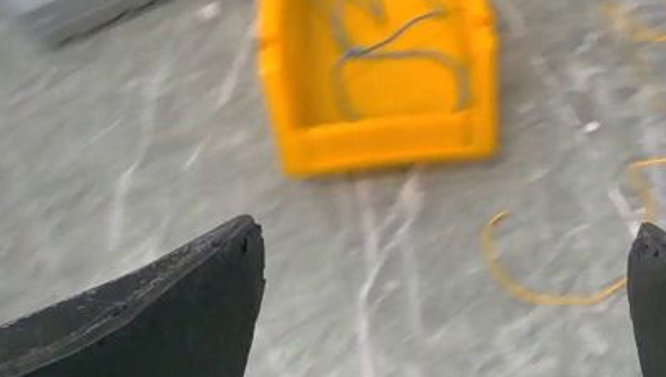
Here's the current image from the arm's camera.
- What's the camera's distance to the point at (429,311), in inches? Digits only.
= 15.8
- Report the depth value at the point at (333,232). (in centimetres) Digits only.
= 42.4
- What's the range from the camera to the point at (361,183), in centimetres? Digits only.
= 43.2
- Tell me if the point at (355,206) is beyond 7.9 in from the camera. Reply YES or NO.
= YES
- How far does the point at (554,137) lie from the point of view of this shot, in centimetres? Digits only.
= 42.5
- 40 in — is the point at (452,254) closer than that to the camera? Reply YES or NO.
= YES
